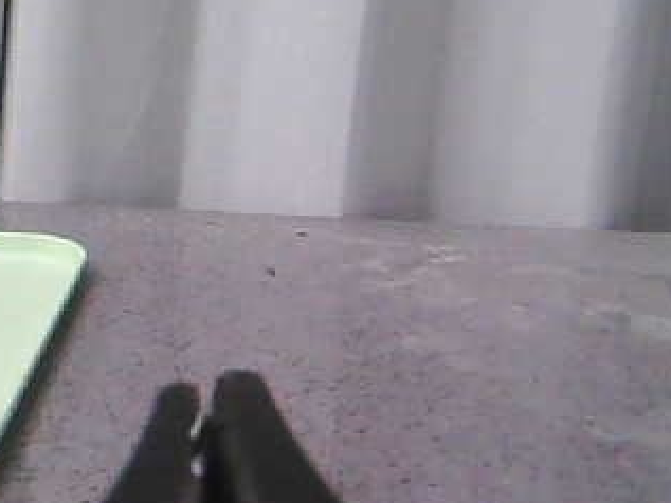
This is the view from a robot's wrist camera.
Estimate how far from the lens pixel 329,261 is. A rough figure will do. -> 61 centimeters.
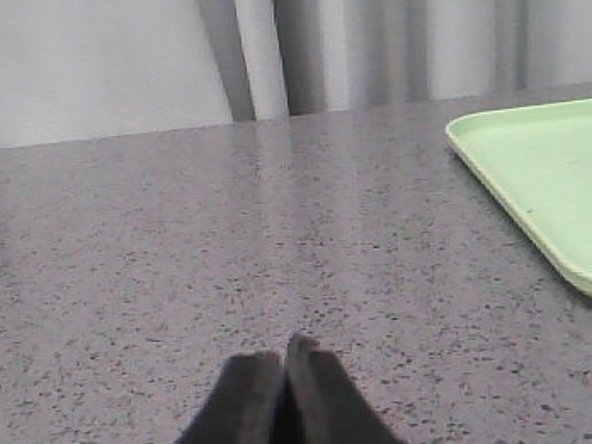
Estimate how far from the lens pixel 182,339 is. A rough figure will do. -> 33 centimeters.
